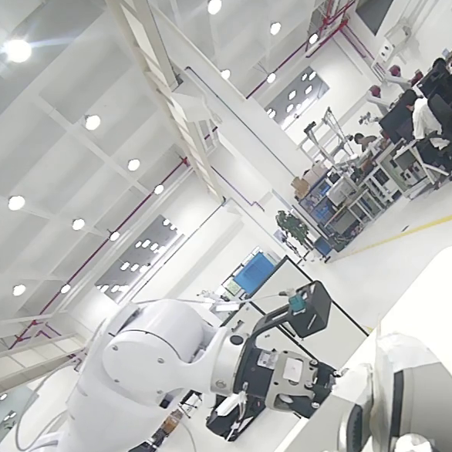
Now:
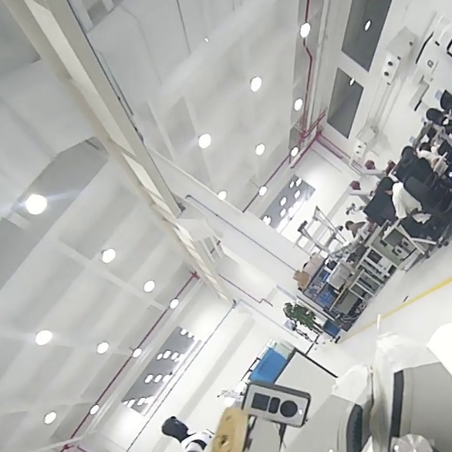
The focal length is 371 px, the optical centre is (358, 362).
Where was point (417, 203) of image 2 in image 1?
[438, 125]
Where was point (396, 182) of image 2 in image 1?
[420, 97]
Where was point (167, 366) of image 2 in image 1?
[146, 256]
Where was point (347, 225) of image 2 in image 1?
[356, 137]
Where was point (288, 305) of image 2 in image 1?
[282, 214]
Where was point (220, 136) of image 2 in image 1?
[233, 4]
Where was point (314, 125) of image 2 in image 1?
[340, 12]
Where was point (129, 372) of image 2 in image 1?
[105, 256]
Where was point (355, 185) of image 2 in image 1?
[375, 91]
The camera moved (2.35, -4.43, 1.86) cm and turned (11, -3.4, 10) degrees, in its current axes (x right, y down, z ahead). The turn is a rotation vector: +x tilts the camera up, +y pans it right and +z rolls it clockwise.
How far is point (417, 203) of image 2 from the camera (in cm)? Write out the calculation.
Match in image 1: (438, 125)
Lens distortion: small
Without the rotation = (438, 125) rotated by (-11, 3.4, -10) degrees = (419, 202)
Parallax in x = 419 − 417 = 2 px, too small to triangulate
Depth ≈ 486.4 cm
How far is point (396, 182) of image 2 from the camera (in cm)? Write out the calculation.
Match in image 1: (420, 97)
Lens distortion: too large to triangulate
Depth ≈ 500.6 cm
